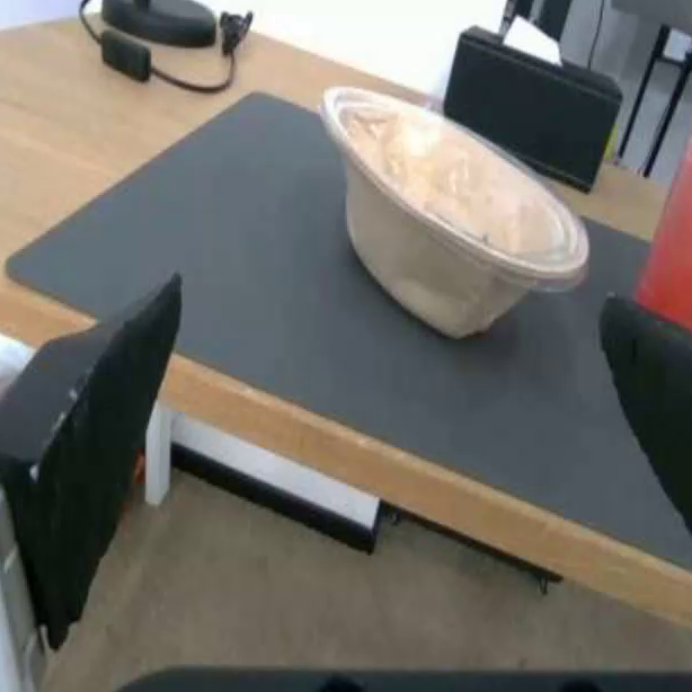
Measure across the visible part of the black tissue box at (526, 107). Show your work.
Actual size: about 19.5 cm
Edge pixels: (450, 78), (609, 139)
Size in the image = sqrt((609 - 450)^2 + (139 - 78)^2) = 170 px
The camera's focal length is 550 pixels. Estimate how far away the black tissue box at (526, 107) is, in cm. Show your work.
Distance from the camera = focal length * actual size / size in the image = 550 * 19.5 / 170 = 63.1 cm
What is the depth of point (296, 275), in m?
0.342
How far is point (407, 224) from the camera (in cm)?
30.0
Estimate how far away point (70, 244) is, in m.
0.305
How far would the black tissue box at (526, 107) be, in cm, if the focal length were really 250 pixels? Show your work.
Distance from the camera = focal length * actual size / size in the image = 250 * 19.5 / 170 = 28.7 cm
